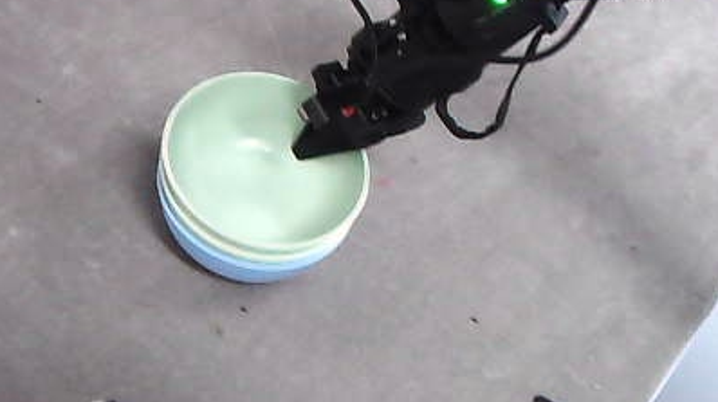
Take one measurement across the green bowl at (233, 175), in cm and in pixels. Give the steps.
Real span ≈ 13.2 cm
Edges: (195, 89), (322, 241)
Span in the image = √((322 - 195)² + (241 - 89)²) = 198 px
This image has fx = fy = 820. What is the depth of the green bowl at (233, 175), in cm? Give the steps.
Distance from the camera = focal length × real span / span in the image = 820 × 13.2 / 198 = 54.7 cm
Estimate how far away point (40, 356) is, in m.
0.531
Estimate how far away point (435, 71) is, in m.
0.480
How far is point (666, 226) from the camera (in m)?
0.673
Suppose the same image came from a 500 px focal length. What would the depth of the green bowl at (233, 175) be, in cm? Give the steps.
Distance from the camera = focal length × real span / span in the image = 500 × 13.2 / 198 = 33.3 cm
